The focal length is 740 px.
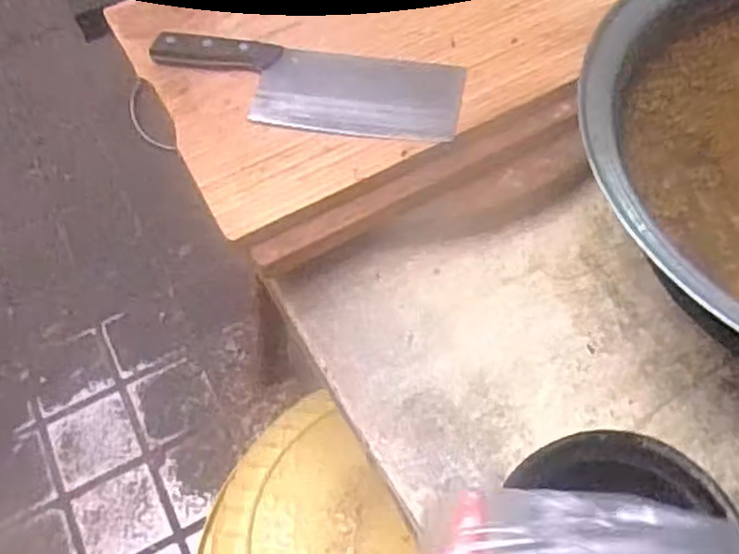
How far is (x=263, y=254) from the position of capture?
653 millimetres

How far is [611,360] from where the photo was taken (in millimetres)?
632

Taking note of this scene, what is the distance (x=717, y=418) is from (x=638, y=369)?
0.070 meters

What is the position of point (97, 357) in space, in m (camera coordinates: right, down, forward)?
(-0.554, 0.164, 1.515)

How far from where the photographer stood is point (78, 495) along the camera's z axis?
4.450 feet

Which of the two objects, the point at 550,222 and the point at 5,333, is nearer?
the point at 550,222

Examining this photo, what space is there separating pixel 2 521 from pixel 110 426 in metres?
0.241

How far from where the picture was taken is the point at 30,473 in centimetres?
138.6

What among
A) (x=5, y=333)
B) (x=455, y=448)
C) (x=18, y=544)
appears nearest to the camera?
(x=455, y=448)

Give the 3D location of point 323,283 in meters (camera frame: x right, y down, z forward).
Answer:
(-0.043, 0.007, 0.694)

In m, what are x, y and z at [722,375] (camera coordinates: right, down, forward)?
(0.292, 0.082, 0.615)

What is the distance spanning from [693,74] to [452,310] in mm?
278

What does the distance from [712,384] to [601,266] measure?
138 millimetres

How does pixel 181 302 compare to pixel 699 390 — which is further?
pixel 181 302

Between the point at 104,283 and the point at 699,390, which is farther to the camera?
the point at 104,283

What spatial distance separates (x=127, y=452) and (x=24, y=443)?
0.207 metres

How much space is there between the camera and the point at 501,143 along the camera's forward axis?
2.254 ft

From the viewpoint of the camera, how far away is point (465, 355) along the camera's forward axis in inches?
25.33

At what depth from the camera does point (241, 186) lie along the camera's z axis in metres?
0.655

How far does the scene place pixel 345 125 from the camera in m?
0.699

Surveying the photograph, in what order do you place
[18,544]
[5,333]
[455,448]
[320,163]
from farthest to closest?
[5,333] → [18,544] → [320,163] → [455,448]

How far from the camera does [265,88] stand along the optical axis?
718mm

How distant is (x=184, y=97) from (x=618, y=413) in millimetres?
482
